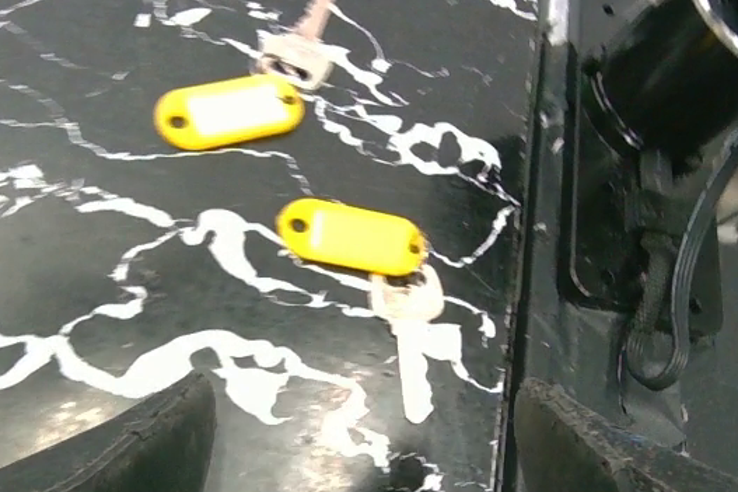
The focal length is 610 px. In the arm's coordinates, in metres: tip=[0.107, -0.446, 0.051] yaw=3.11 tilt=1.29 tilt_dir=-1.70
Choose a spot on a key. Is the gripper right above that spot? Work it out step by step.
Key: pixel (411, 303)
Where the gripper would land: (328, 419)
Error right in the image ≈ 0.027 m
Error up in the image ≈ 0.041 m
Image right, in the arm's axes = (cos(yaw), sin(yaw)) = (cos(3.11), sin(3.11)) = (-1.000, 0.032)
Image up, in the arm's axes = (-sin(yaw), cos(yaw)) = (-0.032, -1.000)
Move = error right × image right + error up × image up = 0.027 × (-1.000, 0.032) + 0.041 × (-0.032, -1.000) = (-0.028, -0.040) m
Goal = tip + move = (0.107, -0.446) + (-0.028, -0.040) = (0.079, -0.486) m
Length of the move = √((-0.028)² + (-0.040)²) = 0.049 m
Lined up (within 0.02 m)? 0.049 ≥ 0.02, so no
